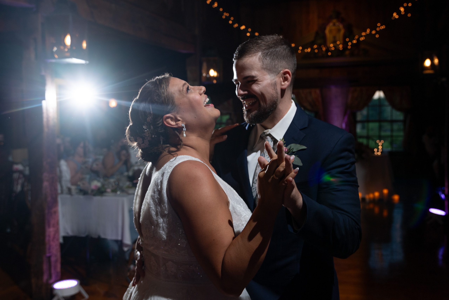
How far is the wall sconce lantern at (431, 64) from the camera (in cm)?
592.6
